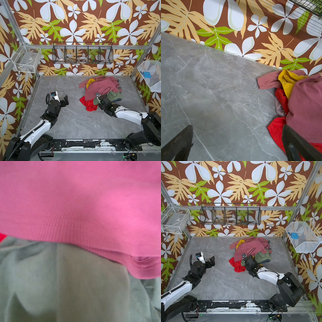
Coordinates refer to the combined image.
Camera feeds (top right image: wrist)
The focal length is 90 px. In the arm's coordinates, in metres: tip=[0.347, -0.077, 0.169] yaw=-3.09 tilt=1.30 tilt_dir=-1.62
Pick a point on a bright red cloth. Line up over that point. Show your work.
Bright red cloth: pixel (276, 131)
Where the gripper would land: (212, 158)
Gap right in the image ~ 0.181 m
Gap up in the image ~ 0.067 m
Image right, in the arm's axes = (cos(yaw), sin(yaw)) = (cos(-3.09), sin(-3.09)) = (-0.999, -0.052)
Image up, in the arm's axes = (-sin(yaw), cos(yaw)) = (0.052, -0.999)
Move = gap right * image right + gap up * image up = 0.181 * (-0.999, -0.052) + 0.067 * (0.052, -0.999) = (-0.177, -0.076) m
New position = tip + move = (0.347, -0.077) + (-0.177, -0.076) = (0.170, -0.153) m
Length of the move = sqrt((-0.177)**2 + (-0.076)**2) = 0.193 m
Lined up before moving (within 0.02 m)? 0.193 >= 0.02, so no
